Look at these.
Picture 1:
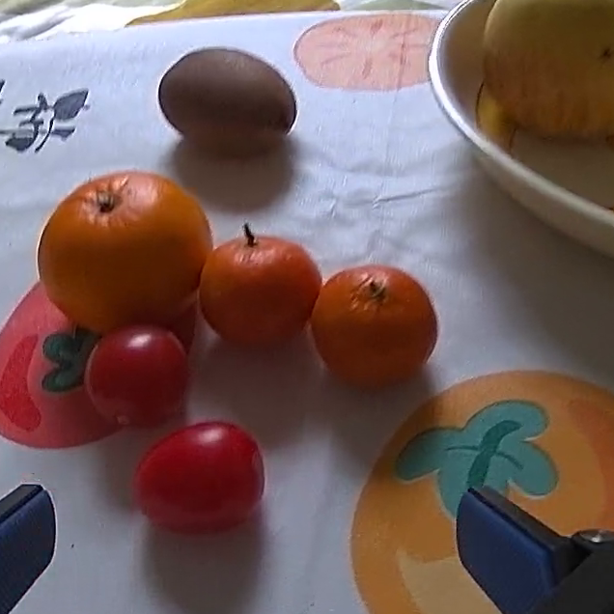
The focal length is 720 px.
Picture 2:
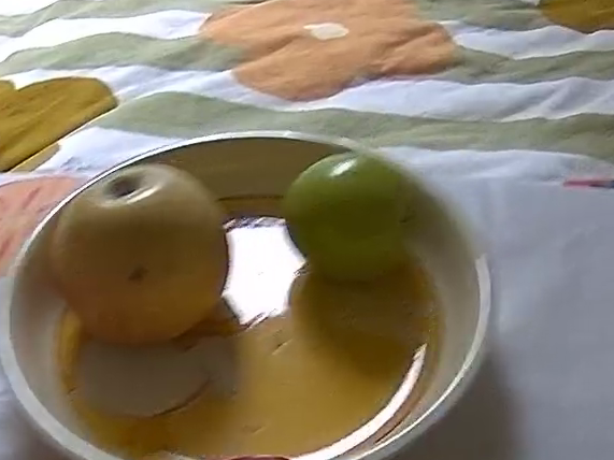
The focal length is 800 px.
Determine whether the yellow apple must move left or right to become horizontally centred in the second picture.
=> right
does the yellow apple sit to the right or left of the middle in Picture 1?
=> right
